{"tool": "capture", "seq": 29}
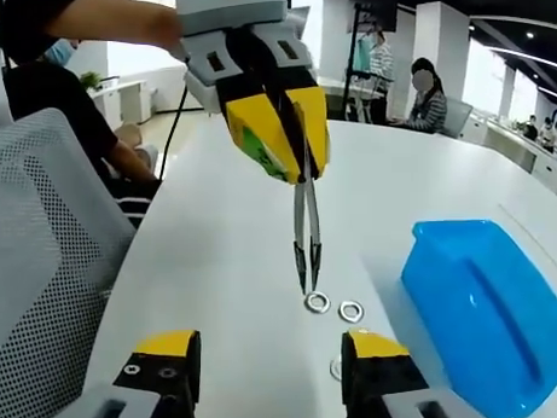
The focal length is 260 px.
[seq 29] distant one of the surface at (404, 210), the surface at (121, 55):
the surface at (121, 55)
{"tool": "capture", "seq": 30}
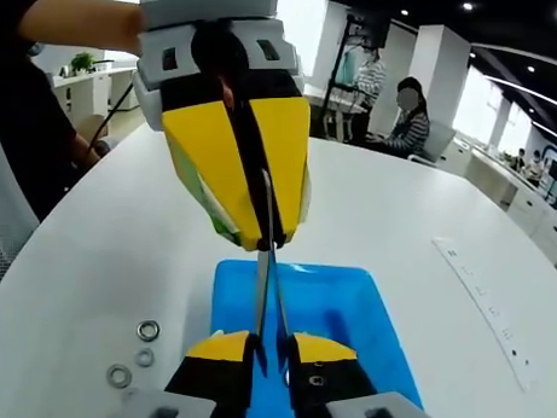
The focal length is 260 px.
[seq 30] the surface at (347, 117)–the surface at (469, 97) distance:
3724 mm
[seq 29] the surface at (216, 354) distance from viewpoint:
136 mm
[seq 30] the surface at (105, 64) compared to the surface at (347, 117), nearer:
the surface at (347, 117)
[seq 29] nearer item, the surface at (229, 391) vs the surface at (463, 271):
the surface at (229, 391)
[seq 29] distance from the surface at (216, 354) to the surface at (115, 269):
147 mm
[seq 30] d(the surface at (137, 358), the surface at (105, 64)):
4731 mm
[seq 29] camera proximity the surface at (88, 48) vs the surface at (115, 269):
the surface at (115, 269)
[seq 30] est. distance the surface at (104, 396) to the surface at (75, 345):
49 mm
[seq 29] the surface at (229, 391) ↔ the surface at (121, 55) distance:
5061 mm
